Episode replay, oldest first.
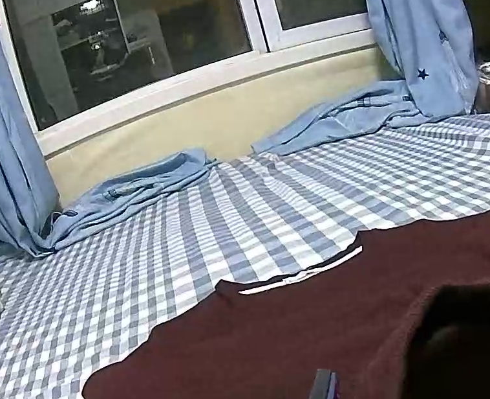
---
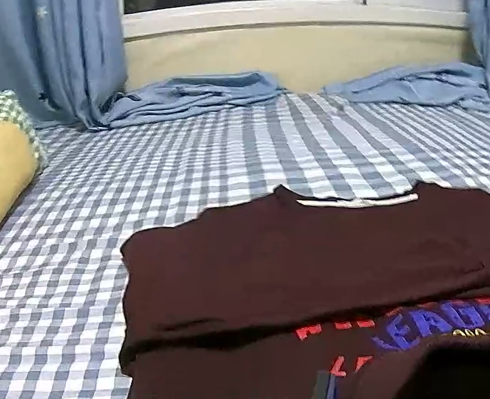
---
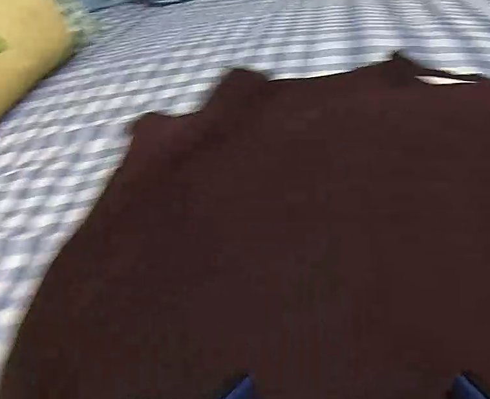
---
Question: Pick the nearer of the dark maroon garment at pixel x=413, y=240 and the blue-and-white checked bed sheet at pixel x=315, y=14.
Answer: the dark maroon garment

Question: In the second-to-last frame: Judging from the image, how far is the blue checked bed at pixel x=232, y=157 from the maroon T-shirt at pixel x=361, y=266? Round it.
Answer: 47 centimetres

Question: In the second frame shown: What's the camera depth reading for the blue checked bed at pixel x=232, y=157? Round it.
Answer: 88 centimetres

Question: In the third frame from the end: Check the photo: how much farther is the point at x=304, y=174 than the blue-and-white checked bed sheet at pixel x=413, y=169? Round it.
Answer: 19 centimetres

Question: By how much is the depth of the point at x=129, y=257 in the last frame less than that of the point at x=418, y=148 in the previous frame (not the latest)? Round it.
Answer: 65 centimetres

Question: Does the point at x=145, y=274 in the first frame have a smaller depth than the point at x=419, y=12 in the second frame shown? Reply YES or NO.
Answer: YES

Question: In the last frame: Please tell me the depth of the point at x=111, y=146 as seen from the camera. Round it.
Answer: 37 centimetres

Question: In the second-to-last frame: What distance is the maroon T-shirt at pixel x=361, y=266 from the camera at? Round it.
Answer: 46 centimetres

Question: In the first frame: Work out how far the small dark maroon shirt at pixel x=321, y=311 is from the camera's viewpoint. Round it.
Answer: 51 centimetres

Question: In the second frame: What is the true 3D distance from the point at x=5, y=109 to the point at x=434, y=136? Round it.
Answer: 89 centimetres

